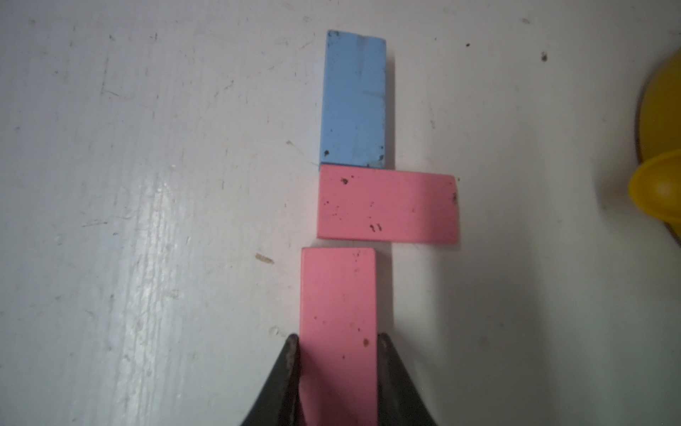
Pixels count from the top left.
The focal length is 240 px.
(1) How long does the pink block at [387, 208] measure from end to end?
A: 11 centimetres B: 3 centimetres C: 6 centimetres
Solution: C
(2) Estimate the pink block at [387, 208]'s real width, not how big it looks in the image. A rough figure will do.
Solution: 3 centimetres
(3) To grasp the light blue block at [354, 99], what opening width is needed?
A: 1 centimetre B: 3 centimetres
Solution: B
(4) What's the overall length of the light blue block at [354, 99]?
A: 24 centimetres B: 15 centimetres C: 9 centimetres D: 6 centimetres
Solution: D
